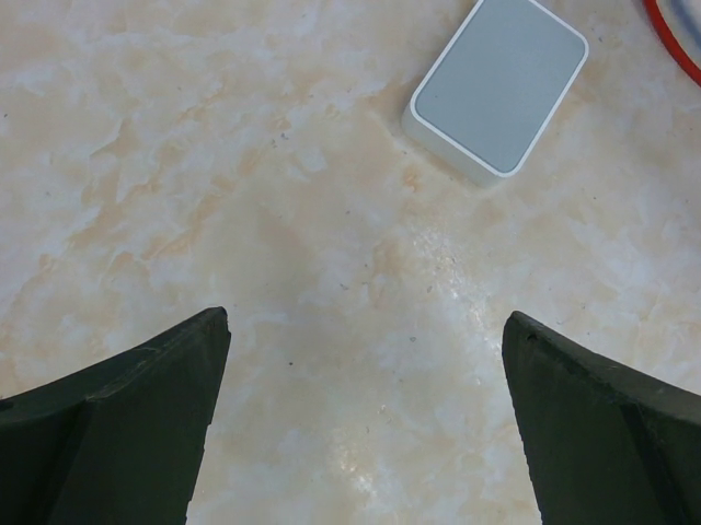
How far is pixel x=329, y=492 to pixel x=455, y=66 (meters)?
Straight line: 0.233 m.
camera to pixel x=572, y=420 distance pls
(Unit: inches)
Maybe 3.8 in.
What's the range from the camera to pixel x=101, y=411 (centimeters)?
The camera is 8.0 cm from pixel x=101, y=411.
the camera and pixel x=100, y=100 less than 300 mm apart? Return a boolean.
true
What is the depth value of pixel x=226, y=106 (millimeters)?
About 257 mm from the camera.
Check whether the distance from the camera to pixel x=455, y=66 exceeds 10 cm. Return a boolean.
true
